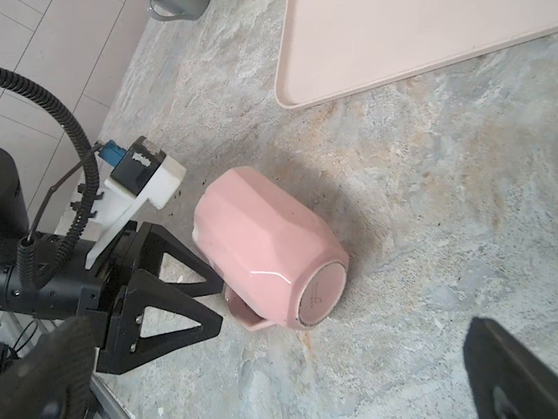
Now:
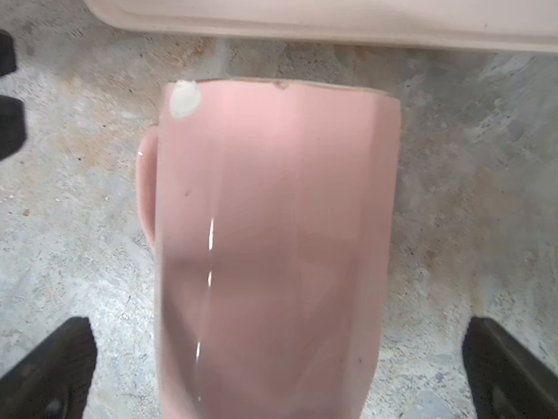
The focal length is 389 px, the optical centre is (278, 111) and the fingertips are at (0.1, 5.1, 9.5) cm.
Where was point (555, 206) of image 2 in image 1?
[538, 127]
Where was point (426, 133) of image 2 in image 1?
[451, 111]
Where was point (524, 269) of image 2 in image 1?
[525, 169]
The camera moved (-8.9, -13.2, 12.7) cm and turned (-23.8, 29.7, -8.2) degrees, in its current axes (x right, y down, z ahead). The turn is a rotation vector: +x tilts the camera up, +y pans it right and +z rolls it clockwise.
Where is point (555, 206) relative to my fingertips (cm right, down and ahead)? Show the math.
Match in image 1: (538, 127)
Lens distortion: small
With the camera's turn undone = (538, 127) rotated by (23.8, -29.7, 8.2) degrees = (317, -13)
Shift in x = 317 − 555 = -238 px
Pixels from centre = 317 − 278 = 39 px
Depth = (focal length × move right − pixels from centre × move ahead) ÷ shift = (389 × (-8.9) − 39 × 12.7) ÷ (-238) = (-3462.1 − 495.3) ÷ (-238) = -3957.4 ÷ (-238) = 16.6 cm
Right of the camera ≈ 11.9 cm
Down from the camera ≈ 3.8 cm
From the fingertips = (right, down, depth) − fingertips = (11.9, 3.8, 16.6) − (0.1, 5.1, 9.5) = (11.8, -1.3, 7.1) cm
Between the fingers? no
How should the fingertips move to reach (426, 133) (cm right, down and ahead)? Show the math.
Match in image 1: (451, 111)
Lens distortion: small
With the camera's turn undone = (451, 111) rotated by (23.8, -29.7, 8.2) degrees = (252, -45)
Shift in y = -45 − 133 = -178 px
Pixels from centre = -45 − 111 = -156 px
Depth = (focal length × move down − pixels from centre × move ahead) ÷ shift = (389 × (-13.2) − (-156) × 12.7) ÷ (-178) = (-5134.8 − (-1981.2)) ÷ (-178) = -3153.6 ÷ (-178) = 17.7 cm
Right of the camera = (x − centre x) × depth ÷ focal length = (426 − 278) × 17.7 ÷ 389 = 6.7 cm
Down from the camera = (y − centre y) × depth ÷ focal length = (133 − 111) × 17.7 ÷ 389 = 1.0 cm
From the fingertips = (right, down, depth) − fingertips = (6.7, 1.0, 17.7) − (0.1, 5.1, 9.5) = (6.6, -4.1, 8.2) cm
Between the fingers? no
